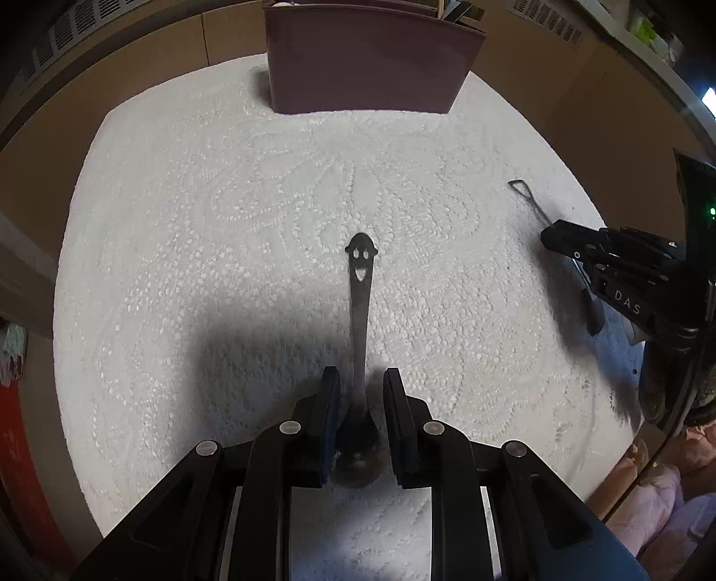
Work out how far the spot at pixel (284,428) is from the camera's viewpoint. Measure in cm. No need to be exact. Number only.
8

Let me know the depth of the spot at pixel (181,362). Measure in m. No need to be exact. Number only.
0.12

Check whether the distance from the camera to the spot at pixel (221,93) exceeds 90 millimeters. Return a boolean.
True

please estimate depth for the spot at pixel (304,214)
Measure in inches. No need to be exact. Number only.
6

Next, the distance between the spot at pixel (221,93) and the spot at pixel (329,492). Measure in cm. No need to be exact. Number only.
35

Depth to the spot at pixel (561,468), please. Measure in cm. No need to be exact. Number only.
12

